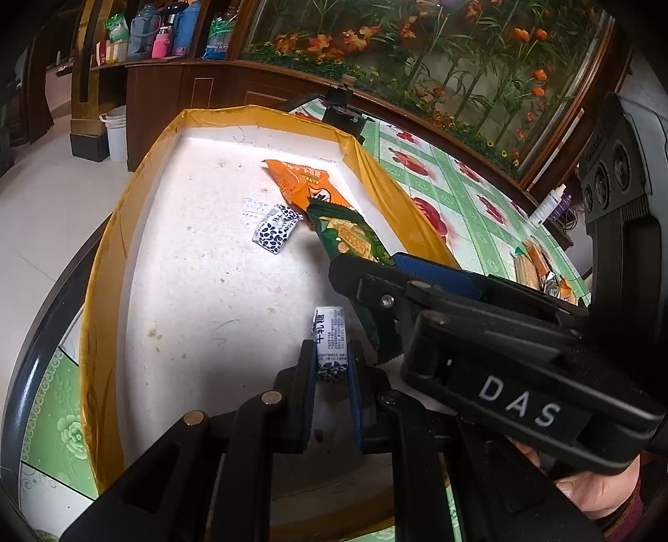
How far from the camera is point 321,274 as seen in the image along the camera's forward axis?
0.550 feet

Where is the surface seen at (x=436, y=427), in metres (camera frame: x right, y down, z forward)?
(0.032, 0.045, 0.064)

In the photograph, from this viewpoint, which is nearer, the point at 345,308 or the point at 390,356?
the point at 390,356

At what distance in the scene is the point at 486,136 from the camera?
111.8cm

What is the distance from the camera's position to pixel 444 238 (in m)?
0.276

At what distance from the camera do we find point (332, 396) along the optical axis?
0.120 meters

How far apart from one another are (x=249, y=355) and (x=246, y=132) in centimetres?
21.5

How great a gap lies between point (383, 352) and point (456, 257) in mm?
197

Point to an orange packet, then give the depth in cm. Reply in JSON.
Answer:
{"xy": [292, 179], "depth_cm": 19.4}

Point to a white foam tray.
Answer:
(104, 258)

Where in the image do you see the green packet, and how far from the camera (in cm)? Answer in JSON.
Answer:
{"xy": [350, 237], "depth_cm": 13.7}

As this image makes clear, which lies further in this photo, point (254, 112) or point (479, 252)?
point (479, 252)

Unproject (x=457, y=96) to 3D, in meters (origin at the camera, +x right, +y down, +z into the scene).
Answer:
(0.674, -0.987, 0.994)

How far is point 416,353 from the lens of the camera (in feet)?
0.177

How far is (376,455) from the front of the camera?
0.106 meters

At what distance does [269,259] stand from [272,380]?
0.076 m

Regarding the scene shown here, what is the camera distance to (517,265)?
1.023ft

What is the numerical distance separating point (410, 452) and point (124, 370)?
0.118 meters

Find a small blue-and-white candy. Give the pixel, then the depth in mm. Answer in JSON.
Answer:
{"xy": [330, 333], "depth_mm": 120}

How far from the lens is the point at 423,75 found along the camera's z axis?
0.941m
